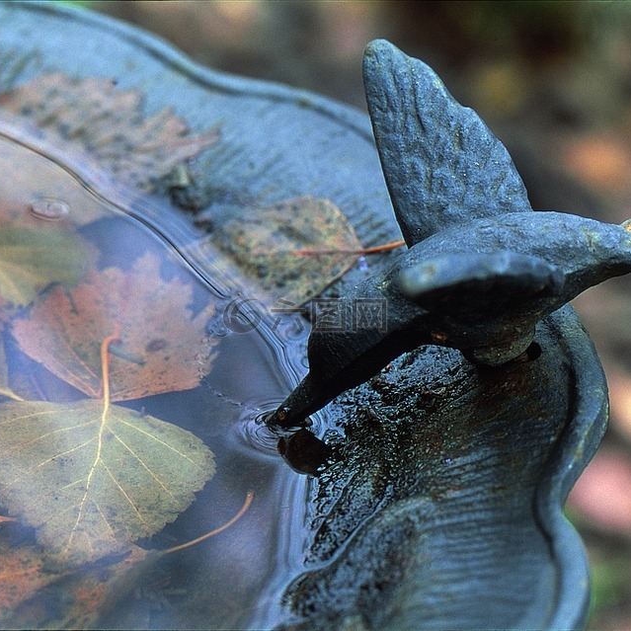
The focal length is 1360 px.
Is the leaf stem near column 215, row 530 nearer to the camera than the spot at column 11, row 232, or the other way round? The leaf stem near column 215, row 530.
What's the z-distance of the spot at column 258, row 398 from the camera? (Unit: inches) 13.4 in.
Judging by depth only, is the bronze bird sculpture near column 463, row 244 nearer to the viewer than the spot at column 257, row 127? Yes.
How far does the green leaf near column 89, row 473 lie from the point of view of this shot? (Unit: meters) 0.315 m.
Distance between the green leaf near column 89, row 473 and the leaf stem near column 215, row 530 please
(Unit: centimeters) 3.3 cm.
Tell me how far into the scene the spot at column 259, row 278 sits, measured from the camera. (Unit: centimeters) 37.8 cm.
